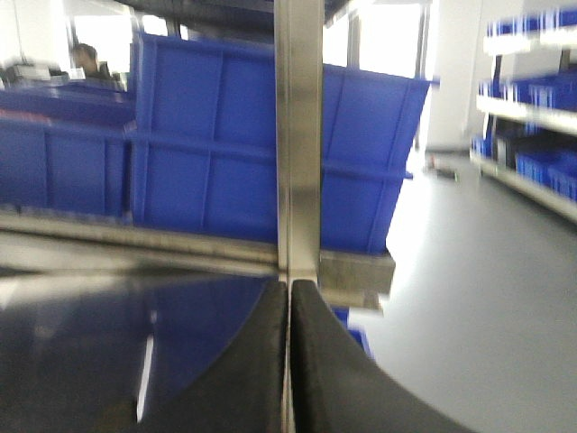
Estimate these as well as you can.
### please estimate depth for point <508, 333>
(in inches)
The depth is 77.9 in.

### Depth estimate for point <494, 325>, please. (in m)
Maybe 2.038 m.

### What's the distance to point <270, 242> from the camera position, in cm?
About 74.6 cm from the camera.

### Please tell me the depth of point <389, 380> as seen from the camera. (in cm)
7.4 cm.

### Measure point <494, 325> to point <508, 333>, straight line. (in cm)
Somewhere around 7.0 cm.

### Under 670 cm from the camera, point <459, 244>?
yes

